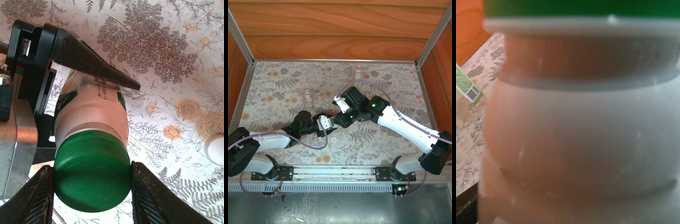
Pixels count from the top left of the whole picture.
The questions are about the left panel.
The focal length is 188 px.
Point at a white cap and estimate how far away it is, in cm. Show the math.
Position in the image: (223, 150)
Opposite edges: (222, 133), (222, 166)
Size in pixels = 166 - 133 = 33 px
Real size ~ 4.2 cm
Depth = focal length * real size / size in pixels = 188 * 4.2 / 33 = 23.9 cm
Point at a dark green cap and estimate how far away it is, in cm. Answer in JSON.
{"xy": [92, 174], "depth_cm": 9.0}
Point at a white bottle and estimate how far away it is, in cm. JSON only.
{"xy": [94, 109], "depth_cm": 11.6}
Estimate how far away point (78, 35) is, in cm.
31.0
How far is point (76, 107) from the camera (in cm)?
12.0
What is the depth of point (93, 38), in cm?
30.2
